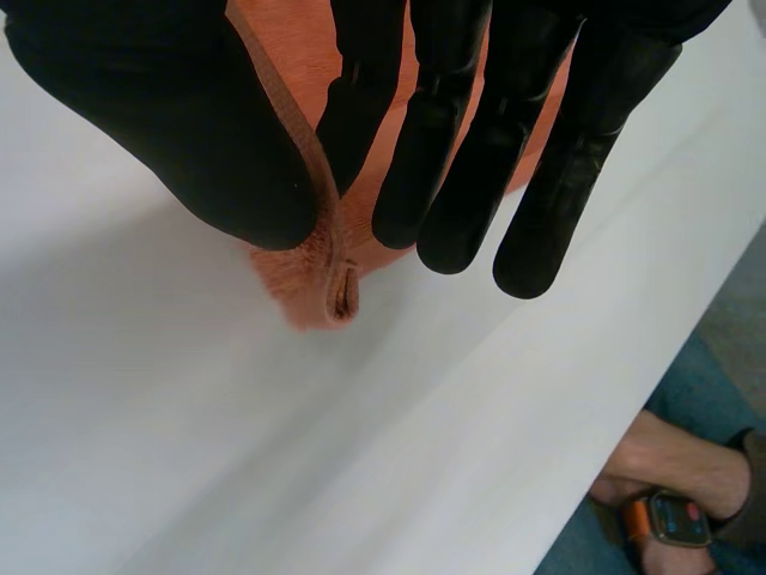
- If only the right half of the picture were kept, would the wristwatch be cropped out?
a. no b. yes
- a.
- What sign is the wristwatch's horizontal offset from centre if rightward counts as positive, positive or negative?
a. negative b. positive
- b.
